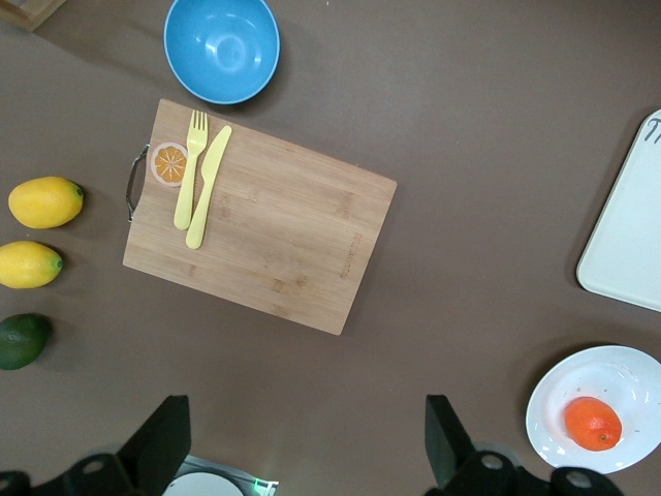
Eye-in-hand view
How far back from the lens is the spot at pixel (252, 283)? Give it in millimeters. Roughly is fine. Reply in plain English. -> I'd estimate 574 mm.
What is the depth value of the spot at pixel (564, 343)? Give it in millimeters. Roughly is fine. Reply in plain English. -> 609 mm from the camera.
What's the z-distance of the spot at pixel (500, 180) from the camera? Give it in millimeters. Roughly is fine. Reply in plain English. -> The depth is 552 mm.
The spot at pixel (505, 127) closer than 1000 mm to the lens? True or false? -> true
